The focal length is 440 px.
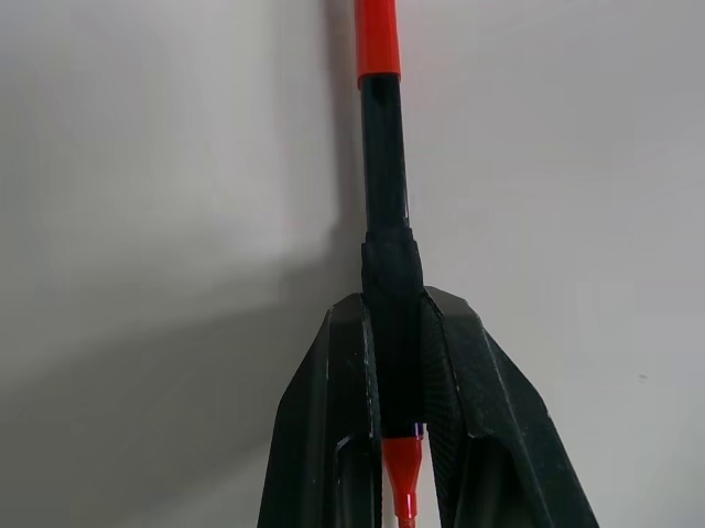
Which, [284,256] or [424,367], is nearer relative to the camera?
[424,367]

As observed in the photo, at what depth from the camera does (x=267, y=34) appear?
0.341 feet

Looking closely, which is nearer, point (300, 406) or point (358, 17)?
point (300, 406)

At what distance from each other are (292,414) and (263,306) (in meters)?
0.041

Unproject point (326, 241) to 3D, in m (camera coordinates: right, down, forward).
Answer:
(-0.006, -0.006, 0.105)

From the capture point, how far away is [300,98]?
104mm

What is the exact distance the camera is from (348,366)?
68 millimetres

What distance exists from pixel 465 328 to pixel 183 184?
7.1 centimetres

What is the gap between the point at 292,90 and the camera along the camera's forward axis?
0.104m

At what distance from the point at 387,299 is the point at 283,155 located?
0.143ft

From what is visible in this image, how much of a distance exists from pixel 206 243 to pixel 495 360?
0.068m

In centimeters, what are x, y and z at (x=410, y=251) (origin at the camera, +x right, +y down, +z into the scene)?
(1.2, -0.3, 9.0)

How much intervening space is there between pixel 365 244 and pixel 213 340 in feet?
0.134

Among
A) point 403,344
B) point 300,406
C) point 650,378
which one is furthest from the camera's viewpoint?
point 650,378

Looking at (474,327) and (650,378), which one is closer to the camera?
(474,327)

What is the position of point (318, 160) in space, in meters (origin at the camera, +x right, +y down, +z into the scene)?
(-0.008, -0.026, 0.105)

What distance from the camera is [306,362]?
0.072m

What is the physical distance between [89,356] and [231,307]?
32 millimetres

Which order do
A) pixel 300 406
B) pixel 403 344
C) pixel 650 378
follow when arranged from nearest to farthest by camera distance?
pixel 300 406
pixel 403 344
pixel 650 378

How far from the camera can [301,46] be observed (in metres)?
0.105

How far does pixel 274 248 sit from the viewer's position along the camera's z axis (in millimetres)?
104

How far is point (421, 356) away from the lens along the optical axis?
0.286ft

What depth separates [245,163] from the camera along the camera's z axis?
0.103 m
